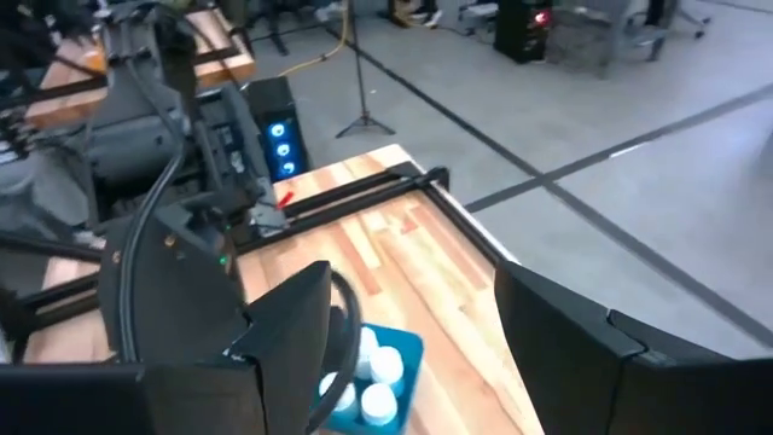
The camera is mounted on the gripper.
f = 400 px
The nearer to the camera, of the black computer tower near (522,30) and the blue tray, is the blue tray.
